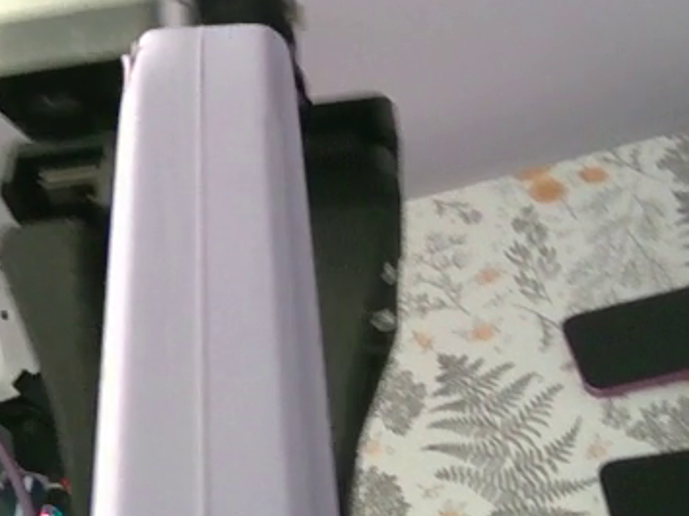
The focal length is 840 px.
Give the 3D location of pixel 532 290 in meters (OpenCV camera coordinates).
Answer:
(0.139, 0.024, 0.652)

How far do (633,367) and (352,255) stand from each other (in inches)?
17.18

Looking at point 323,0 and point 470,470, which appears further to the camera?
point 323,0

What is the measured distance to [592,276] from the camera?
0.645 meters

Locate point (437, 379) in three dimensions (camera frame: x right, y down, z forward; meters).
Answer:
(0.064, 0.087, 0.612)

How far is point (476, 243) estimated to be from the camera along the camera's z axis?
0.703 meters

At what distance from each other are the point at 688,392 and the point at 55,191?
1.533 ft

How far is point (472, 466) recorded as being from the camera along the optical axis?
0.553m

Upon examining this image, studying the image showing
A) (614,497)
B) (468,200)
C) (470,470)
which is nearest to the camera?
(614,497)

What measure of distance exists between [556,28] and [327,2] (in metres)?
0.194

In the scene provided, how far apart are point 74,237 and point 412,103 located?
0.611 meters

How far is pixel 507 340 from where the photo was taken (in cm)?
62.2

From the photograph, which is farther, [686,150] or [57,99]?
[686,150]

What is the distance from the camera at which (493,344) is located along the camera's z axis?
0.621 m

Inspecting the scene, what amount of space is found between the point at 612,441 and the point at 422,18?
37.2 cm

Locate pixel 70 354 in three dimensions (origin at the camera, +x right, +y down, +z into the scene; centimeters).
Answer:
(-6.0, 2.1, 17.6)

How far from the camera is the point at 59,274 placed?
18.2 cm

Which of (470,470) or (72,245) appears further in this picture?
(470,470)

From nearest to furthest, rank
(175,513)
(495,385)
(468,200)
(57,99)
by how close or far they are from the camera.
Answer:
(175,513) → (57,99) → (495,385) → (468,200)

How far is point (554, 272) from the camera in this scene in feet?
2.159

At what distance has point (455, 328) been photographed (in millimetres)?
643

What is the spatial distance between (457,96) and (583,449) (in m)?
0.347

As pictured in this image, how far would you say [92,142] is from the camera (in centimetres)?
19.8
